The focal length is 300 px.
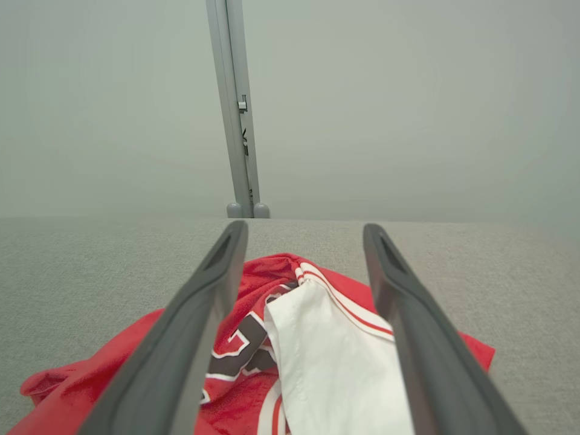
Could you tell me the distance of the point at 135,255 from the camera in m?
0.37

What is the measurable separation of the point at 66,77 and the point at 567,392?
95.8 cm

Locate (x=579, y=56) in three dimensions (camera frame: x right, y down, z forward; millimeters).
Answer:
(534, -298, 486)

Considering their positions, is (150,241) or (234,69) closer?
(150,241)

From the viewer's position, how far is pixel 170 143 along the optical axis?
71.2cm

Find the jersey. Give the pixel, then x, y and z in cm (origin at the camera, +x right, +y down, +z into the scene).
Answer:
(328, 357), at (2.6, 9.3, 19.7)

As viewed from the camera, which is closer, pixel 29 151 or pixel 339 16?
pixel 339 16

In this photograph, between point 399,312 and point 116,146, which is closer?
point 399,312

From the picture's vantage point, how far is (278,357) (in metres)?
0.18

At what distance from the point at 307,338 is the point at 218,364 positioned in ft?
0.19

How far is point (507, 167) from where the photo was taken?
610mm

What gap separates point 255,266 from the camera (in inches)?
10.08

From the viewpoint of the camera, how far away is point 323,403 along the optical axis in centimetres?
18.4

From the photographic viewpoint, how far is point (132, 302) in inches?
11.67

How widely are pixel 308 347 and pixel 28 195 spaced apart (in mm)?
1021

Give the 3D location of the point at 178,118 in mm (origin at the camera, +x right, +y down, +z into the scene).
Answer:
(-250, -223, 678)

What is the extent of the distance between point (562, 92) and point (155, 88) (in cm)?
82.9

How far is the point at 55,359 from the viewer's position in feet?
0.80
